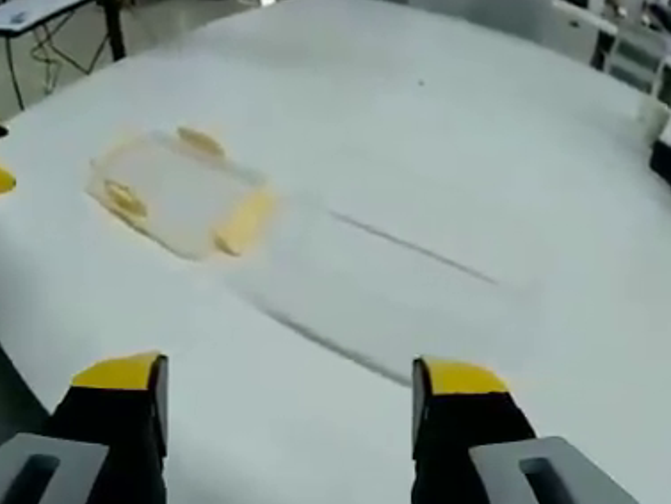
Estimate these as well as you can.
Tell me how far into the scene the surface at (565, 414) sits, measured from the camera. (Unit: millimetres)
211
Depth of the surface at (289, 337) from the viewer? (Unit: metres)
0.240
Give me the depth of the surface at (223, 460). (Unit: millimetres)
183
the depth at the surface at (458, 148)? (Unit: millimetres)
407
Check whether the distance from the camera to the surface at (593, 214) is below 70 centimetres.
yes
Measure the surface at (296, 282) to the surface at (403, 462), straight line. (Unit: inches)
5.7
